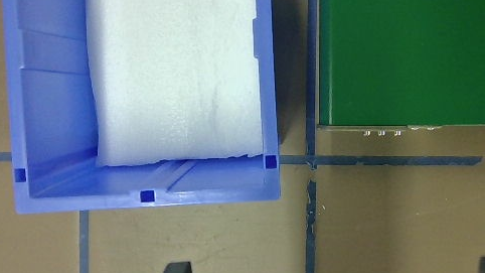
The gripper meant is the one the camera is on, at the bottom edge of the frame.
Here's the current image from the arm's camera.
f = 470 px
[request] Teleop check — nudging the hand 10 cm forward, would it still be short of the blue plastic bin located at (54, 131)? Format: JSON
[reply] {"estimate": true}
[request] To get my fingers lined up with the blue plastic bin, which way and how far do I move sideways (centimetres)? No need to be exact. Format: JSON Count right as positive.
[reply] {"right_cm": -22}
